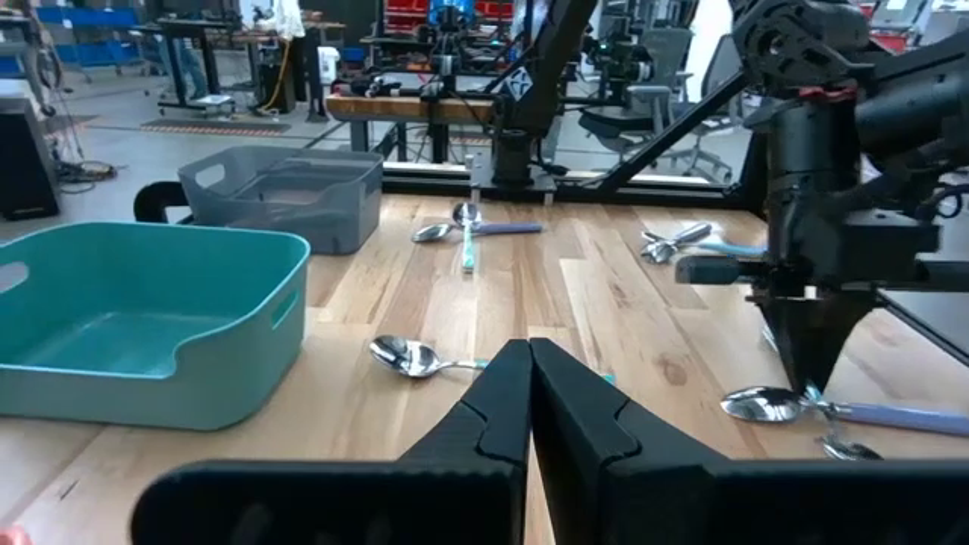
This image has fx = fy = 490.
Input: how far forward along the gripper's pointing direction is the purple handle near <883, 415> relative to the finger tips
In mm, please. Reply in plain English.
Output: Counting only the direction the gripper points, the purple handle near <883, 415> is ahead of the jaw tips by 182 millimetres.
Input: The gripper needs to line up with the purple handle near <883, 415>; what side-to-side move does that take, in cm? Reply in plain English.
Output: The left/right gap between the gripper fingers and the purple handle near <883, 415> measures 25.7 centimetres to the right.
